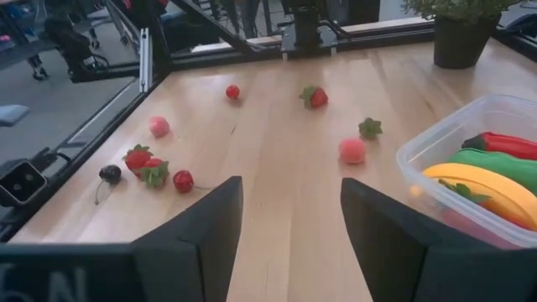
If I exchange the positions of the strawberry at pixel <138, 154> and the banana, which way does the strawberry at pixel <138, 154> travel in this photo, right or left? right
Working leftmost-first in the camera view, which should be grasped before the other, the banana or the strawberry at pixel <138, 154>? the strawberry
Looking through the wrist camera, on which side of the gripper would you not find the red pepper at pixel <518, 147>: right or left? left
If a depth map placed the banana at the distance where the strawberry at pixel <138, 154> really is, would the mapped distance for the banana be too low or too high? too high
If the red pepper at pixel <518, 147> were nudged toward the picture's centre line, which way would it travel, right or left? left
Calling sorted(objects, key=lambda o: o.y) on pixel coordinates with y pointing down, which is last, the banana or the strawberry at pixel <138, 154>? the banana
